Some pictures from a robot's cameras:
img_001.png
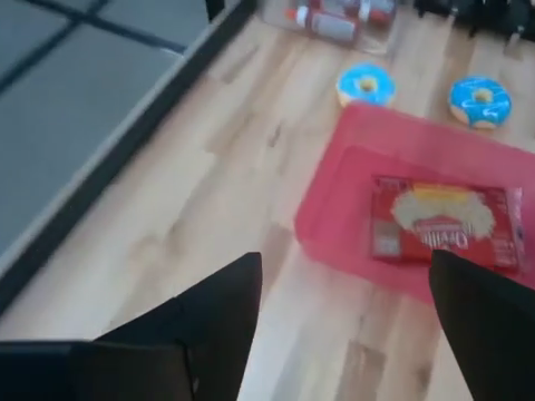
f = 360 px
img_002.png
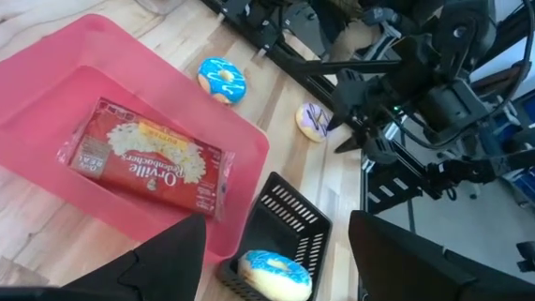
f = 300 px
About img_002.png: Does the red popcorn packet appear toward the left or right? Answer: left
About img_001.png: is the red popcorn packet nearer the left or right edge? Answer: right
